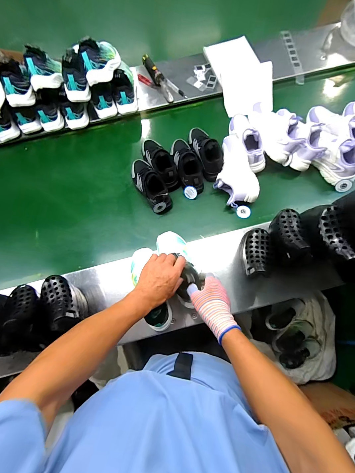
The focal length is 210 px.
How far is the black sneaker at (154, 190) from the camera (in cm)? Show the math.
Edge pixels: (133, 161), (169, 210)
Real size across the line of sight ≈ 20.4 cm
Size in pixels = √((169 − 133)² + (210 − 161)²) = 61 px
Distance = focal length × real size / size in pixels = 210 × 20.4 / 61 = 70.2 cm
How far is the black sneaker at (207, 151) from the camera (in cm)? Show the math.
Edge pixels: (191, 129), (214, 181)
Real size across the line of sight ≈ 19.9 cm
Size in pixels = √((214 − 191)² + (181 − 129)²) = 57 px
Distance = focal length × real size / size in pixels = 210 × 19.9 / 57 = 73.3 cm
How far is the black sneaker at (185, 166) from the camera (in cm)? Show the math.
Edge pixels: (178, 139), (198, 194)
Real size across the line of sight ≈ 20.1 cm
Size in pixels = √((198 − 178)² + (194 − 139)²) = 59 px
Distance = focal length × real size / size in pixels = 210 × 20.1 / 59 = 71.5 cm
